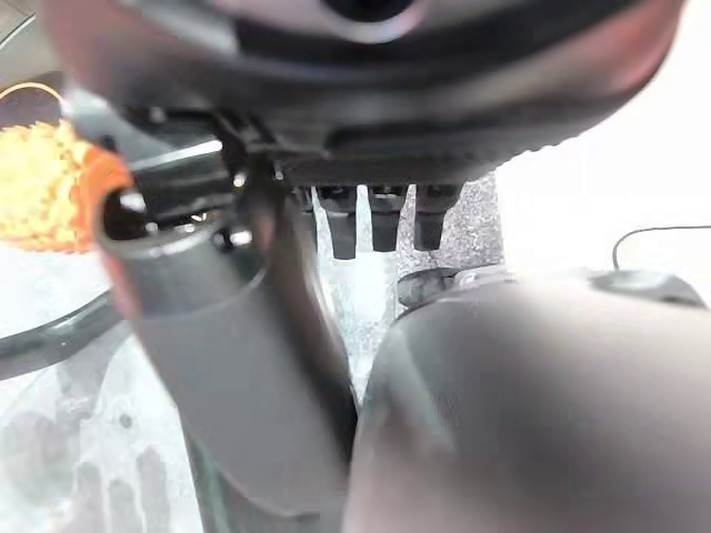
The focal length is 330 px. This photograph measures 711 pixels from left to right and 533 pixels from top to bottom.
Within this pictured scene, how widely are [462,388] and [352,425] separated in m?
0.032

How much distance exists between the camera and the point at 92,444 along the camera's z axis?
655 mm

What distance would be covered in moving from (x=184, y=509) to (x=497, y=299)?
0.737 meters

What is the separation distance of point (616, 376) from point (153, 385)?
2.454ft

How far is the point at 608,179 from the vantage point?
554 millimetres

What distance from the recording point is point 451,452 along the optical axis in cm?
7.6

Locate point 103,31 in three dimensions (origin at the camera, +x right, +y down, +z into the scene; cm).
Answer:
(-3.1, -3.1, 4.1)

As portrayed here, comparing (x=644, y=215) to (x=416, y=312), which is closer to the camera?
(x=416, y=312)

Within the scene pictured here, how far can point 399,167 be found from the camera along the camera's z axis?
0.224 feet

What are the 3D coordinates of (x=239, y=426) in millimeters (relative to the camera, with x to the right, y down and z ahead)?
(-25, 32, 73)

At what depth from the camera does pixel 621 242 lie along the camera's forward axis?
53.3 centimetres

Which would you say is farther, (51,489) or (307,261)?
(51,489)

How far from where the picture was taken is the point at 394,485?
0.075 meters

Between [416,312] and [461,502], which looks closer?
[461,502]

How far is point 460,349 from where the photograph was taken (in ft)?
0.348

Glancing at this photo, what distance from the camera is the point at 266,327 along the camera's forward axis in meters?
0.062

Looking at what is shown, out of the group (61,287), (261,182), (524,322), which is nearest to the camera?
(261,182)

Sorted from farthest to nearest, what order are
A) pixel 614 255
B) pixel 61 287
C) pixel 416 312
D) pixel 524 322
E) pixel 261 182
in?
1. pixel 61 287
2. pixel 614 255
3. pixel 416 312
4. pixel 524 322
5. pixel 261 182

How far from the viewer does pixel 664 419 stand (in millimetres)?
68

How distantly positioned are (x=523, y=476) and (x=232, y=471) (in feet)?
0.210

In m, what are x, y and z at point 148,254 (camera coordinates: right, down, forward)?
(-0.031, -0.003, 0.050)

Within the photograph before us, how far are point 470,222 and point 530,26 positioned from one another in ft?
2.064

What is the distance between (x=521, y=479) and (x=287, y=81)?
8.0cm
